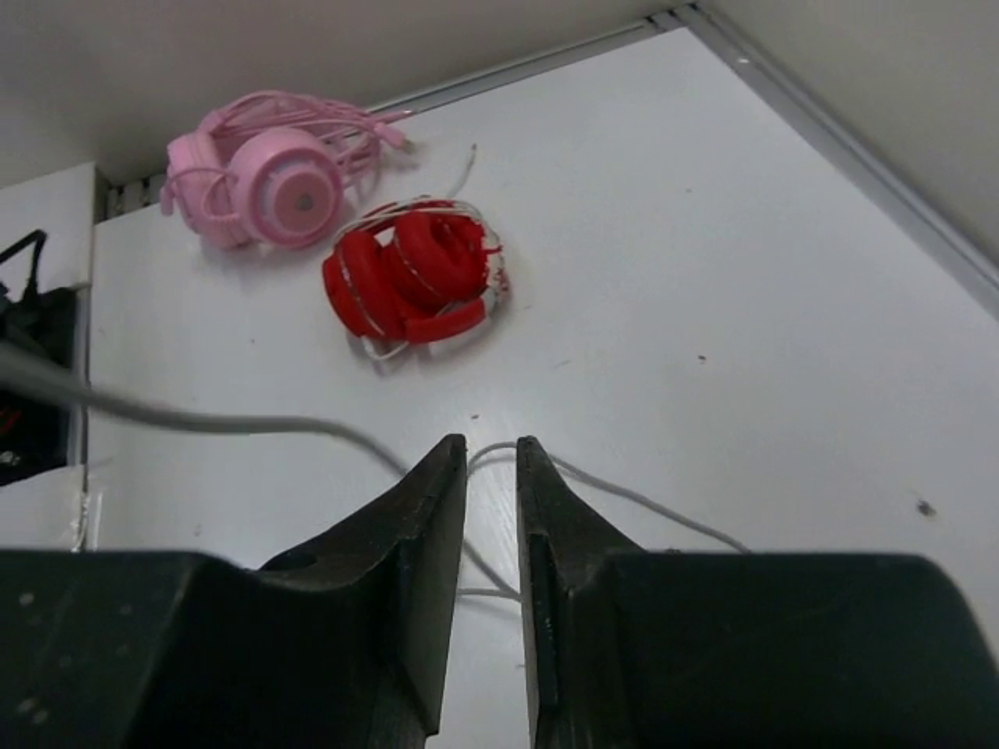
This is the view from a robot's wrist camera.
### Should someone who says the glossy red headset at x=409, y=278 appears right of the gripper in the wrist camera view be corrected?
yes

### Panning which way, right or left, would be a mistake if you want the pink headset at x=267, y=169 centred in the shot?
right

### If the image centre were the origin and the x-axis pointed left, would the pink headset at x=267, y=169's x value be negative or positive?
positive

